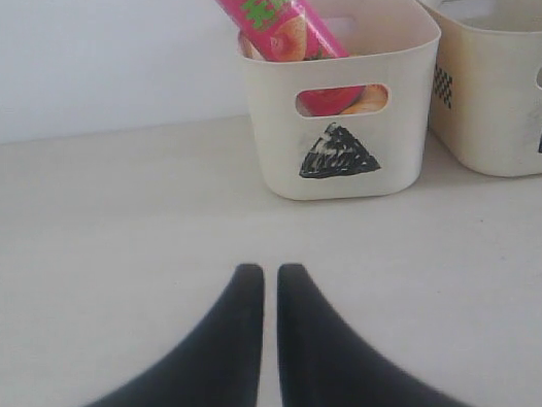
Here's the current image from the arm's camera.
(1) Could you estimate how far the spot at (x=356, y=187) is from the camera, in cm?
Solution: ~46.9 centimeters
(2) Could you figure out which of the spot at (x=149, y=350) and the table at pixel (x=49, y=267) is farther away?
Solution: the table at pixel (x=49, y=267)
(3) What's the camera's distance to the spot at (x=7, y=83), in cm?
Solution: ~63.3 centimeters
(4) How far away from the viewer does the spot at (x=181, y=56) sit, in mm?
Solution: ~624 millimeters
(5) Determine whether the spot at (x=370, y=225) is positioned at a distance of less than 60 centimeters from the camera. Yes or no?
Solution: yes
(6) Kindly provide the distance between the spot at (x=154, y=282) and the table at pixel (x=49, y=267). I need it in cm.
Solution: ~10.2 centimeters
